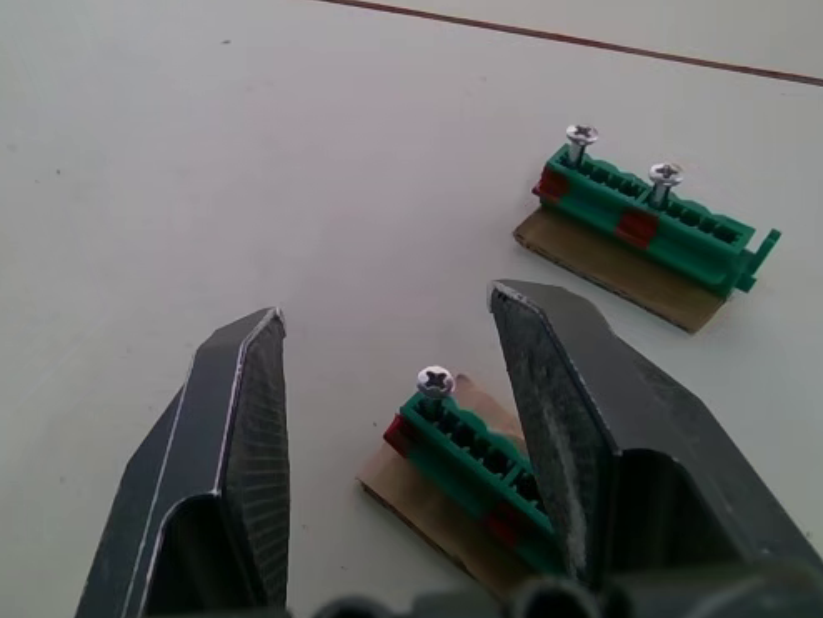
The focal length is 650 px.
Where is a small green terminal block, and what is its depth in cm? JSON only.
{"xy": [677, 232], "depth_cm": 13.4}
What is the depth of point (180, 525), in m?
0.06
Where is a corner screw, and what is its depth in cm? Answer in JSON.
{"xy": [435, 382], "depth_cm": 11.6}
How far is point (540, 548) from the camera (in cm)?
10.4
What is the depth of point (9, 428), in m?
0.14
